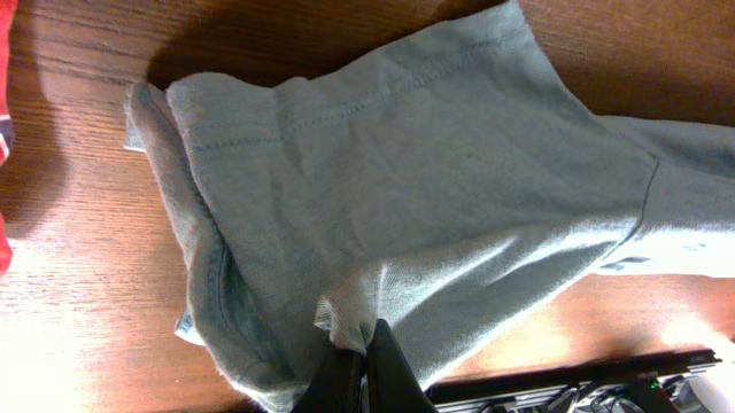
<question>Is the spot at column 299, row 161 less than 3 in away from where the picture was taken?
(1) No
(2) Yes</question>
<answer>1</answer>
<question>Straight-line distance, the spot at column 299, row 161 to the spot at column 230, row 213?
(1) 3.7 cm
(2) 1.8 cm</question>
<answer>1</answer>
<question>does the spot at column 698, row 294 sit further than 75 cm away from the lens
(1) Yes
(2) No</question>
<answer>2</answer>
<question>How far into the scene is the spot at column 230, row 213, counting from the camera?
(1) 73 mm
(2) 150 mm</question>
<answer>2</answer>
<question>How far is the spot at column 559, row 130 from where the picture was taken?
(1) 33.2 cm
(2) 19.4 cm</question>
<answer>2</answer>
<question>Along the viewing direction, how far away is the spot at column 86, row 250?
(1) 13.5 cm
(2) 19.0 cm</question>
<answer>2</answer>
